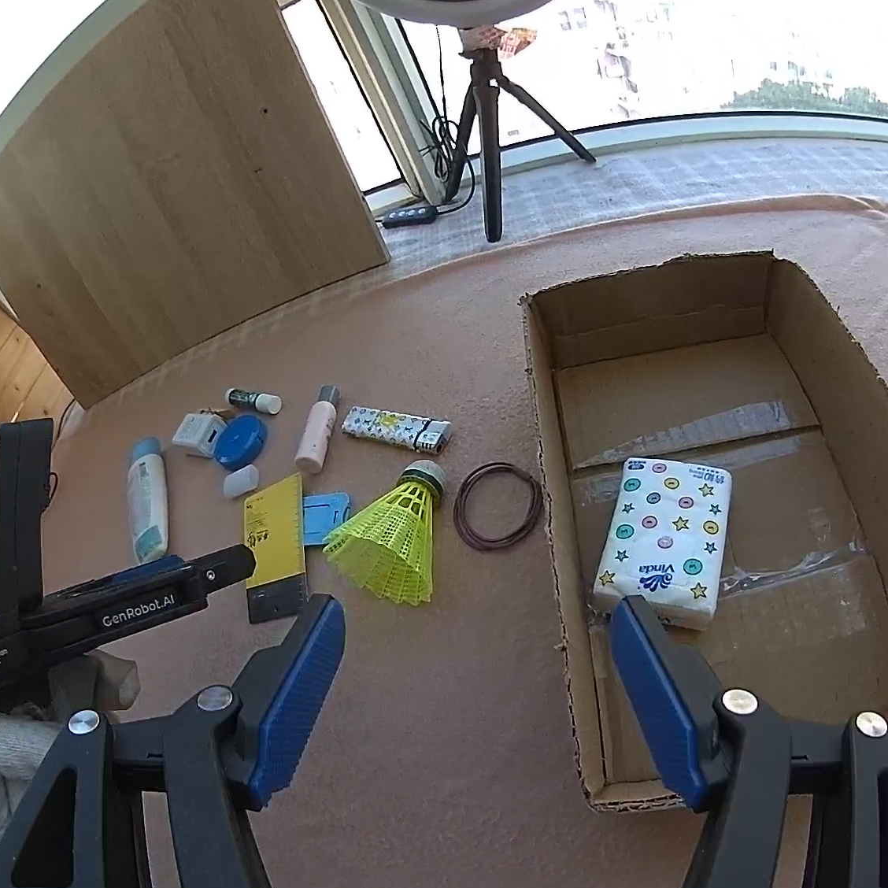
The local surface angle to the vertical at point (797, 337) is 7°.
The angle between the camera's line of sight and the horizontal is 49°.
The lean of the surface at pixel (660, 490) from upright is 85°.
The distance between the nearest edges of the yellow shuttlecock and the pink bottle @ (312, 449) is 7.9 centimeters.
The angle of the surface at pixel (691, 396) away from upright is 89°.
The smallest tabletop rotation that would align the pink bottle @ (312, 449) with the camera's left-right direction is 82°.
